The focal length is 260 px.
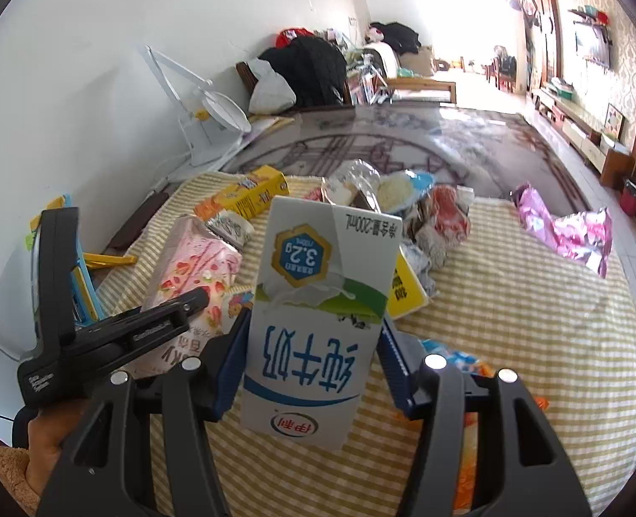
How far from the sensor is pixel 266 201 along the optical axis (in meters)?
0.35

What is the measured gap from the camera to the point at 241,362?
0.09 metres

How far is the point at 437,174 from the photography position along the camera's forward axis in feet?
1.11

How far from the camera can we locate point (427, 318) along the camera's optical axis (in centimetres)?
20.1

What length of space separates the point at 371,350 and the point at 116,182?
25.00 inches

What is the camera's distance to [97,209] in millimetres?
414

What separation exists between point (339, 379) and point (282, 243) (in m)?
0.06

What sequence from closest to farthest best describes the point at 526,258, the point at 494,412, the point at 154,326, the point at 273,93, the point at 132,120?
the point at 494,412 < the point at 154,326 < the point at 526,258 < the point at 132,120 < the point at 273,93

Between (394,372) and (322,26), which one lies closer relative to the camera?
(394,372)

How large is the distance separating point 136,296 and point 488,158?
577 millimetres

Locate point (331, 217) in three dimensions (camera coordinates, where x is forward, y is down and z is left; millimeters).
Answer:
(95, -15, -5)

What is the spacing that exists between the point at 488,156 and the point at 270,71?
72.1 cm

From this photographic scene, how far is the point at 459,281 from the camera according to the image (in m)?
0.22

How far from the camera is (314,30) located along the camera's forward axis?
113.2 centimetres

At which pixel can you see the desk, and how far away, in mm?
(505, 320), 177 mm

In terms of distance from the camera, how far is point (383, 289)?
0.311 feet

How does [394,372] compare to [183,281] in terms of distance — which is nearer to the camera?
[394,372]

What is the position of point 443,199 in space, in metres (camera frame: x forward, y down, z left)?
(0.221, -0.054, -0.119)
